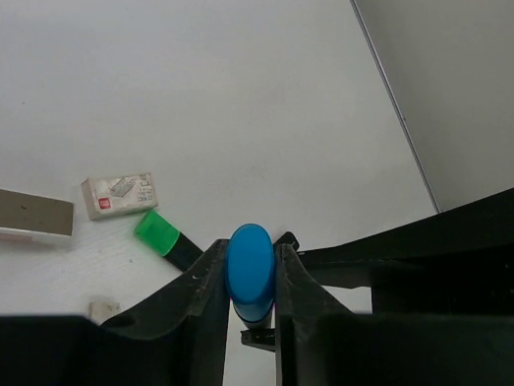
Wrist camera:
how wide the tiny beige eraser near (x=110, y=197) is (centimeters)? 3.0
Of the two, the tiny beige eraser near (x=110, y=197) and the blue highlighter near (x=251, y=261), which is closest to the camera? blue highlighter
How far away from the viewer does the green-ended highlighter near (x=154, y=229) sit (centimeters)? 31.6
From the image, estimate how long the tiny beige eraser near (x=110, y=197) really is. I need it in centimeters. 5.4
